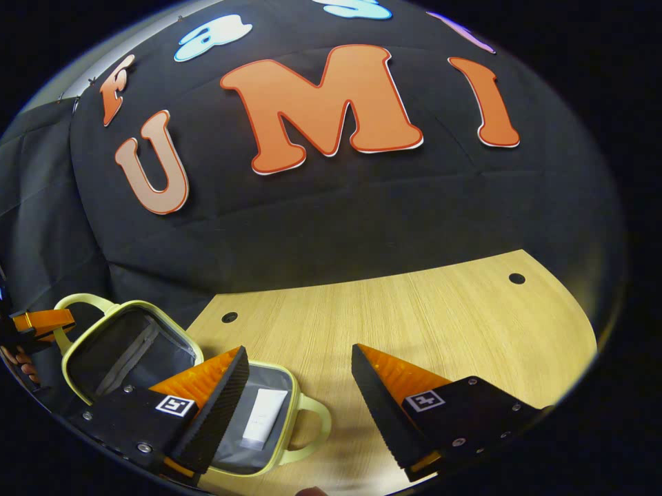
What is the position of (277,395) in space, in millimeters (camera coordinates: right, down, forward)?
(-82, 298, 306)

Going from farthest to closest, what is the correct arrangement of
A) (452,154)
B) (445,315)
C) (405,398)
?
(445,315)
(452,154)
(405,398)

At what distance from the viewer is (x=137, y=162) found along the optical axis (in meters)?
0.392

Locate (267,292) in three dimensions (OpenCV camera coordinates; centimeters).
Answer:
(-19.5, 15.7, 65.5)

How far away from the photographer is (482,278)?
1.688 ft

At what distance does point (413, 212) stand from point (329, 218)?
0.638ft

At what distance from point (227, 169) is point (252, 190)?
3.21 inches

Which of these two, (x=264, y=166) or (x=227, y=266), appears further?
(x=227, y=266)

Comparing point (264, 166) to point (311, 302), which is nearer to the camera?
point (264, 166)

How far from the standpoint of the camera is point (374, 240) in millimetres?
537

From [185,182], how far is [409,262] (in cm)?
62.4

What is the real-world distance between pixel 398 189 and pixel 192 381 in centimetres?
48.3

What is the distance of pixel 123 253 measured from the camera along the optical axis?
522 mm

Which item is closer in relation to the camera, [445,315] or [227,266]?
[445,315]

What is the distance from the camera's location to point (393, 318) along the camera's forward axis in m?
0.473

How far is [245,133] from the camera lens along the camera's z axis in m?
0.378

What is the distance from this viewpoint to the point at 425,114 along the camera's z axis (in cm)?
34.4

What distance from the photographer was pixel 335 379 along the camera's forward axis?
350mm

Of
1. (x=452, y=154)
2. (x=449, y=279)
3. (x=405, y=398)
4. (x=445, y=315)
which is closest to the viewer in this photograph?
(x=405, y=398)

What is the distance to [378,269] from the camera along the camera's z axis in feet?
1.960

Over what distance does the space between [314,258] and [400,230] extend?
23.0cm

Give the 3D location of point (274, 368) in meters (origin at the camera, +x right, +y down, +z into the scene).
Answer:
(-0.090, 0.239, 0.324)

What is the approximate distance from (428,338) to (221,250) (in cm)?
56.6
